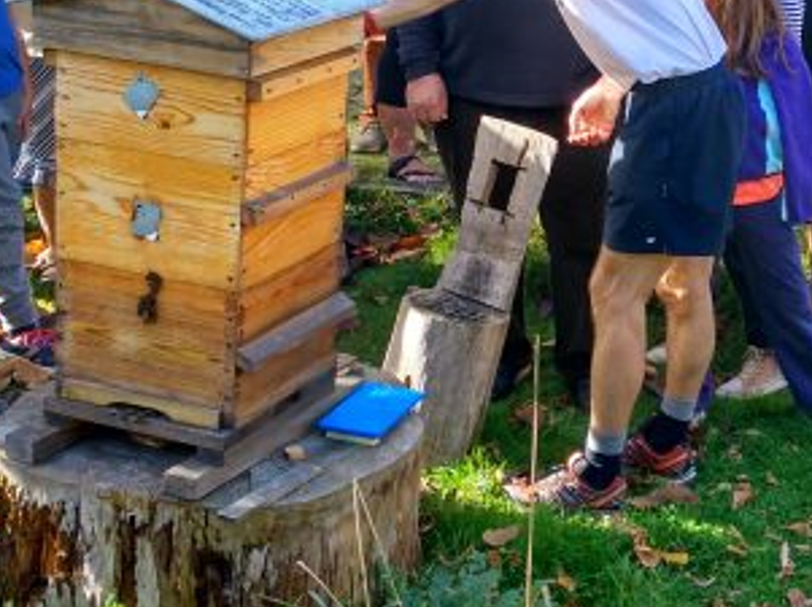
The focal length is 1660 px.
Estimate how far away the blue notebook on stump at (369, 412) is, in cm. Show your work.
Endpoints: (317, 427), (422, 393)
Actual size ≈ 28.9 cm
Size in the image = sqrt((422 - 317)^2 + (427 - 393)^2) = 110 px
Depth = focal length * actual size / size in the image = 1660 * 28.9 / 110 = 436.1 cm
